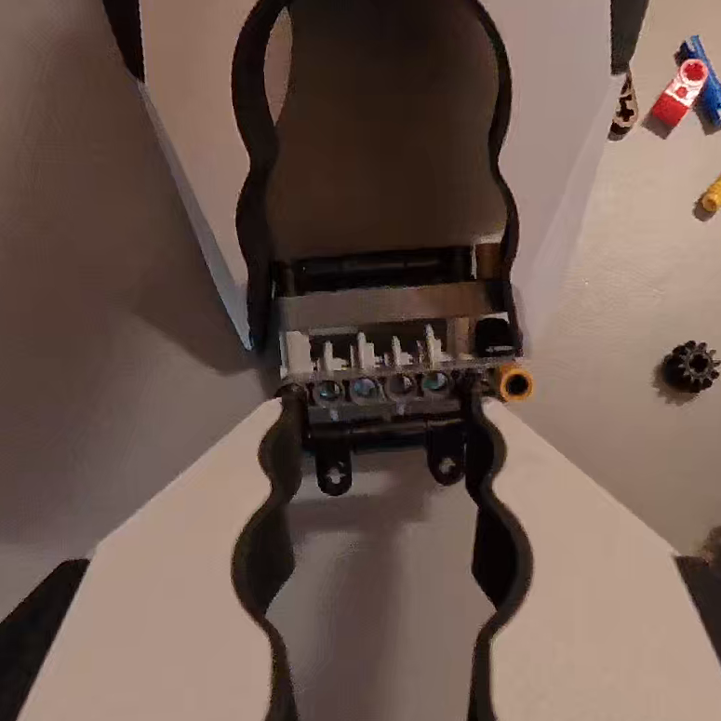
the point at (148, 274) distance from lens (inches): 8.0
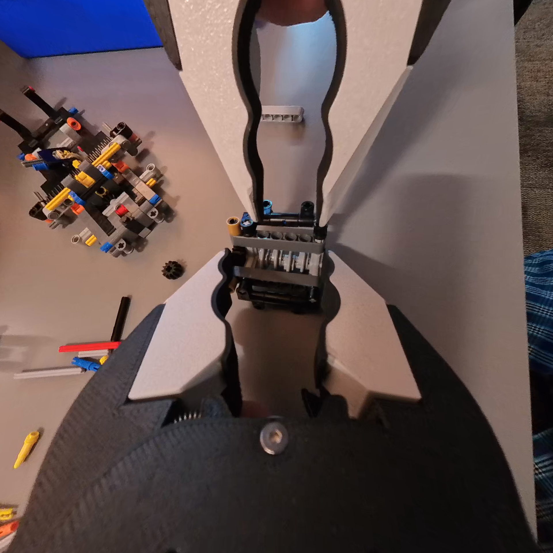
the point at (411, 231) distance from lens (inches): 5.8
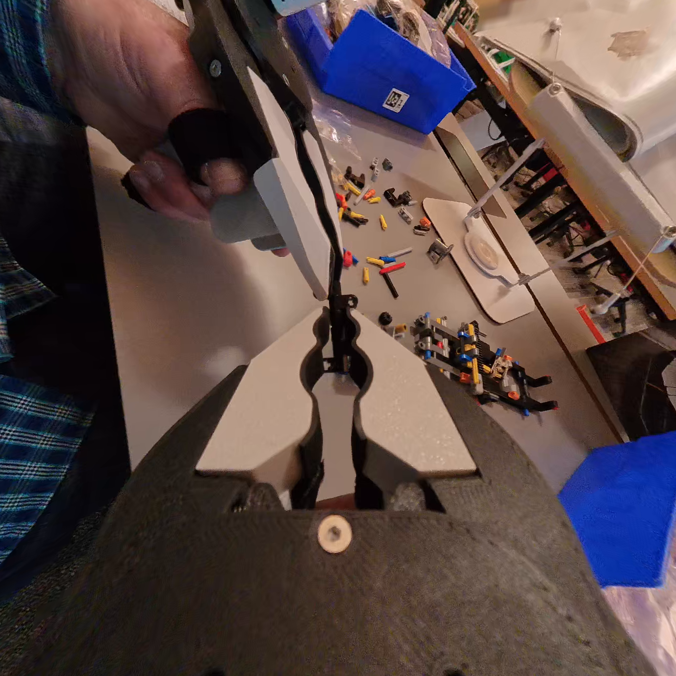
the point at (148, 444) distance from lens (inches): 6.1
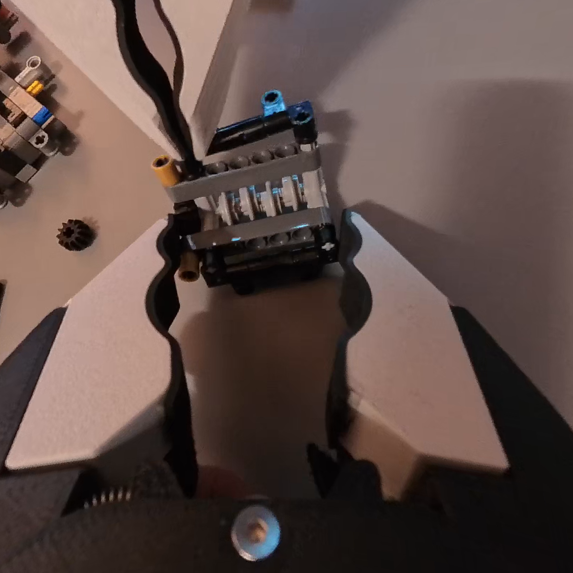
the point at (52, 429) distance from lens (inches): 2.5
